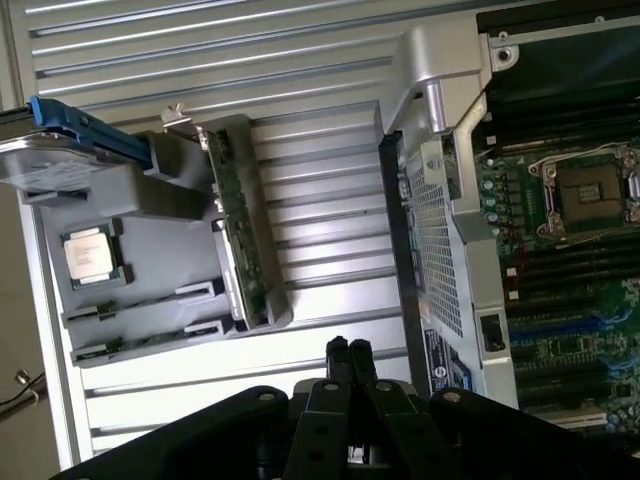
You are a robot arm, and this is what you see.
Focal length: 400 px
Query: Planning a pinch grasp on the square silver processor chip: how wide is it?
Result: The true width of the square silver processor chip is 0.044 metres.
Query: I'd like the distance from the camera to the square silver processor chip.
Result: The depth of the square silver processor chip is 0.362 metres.
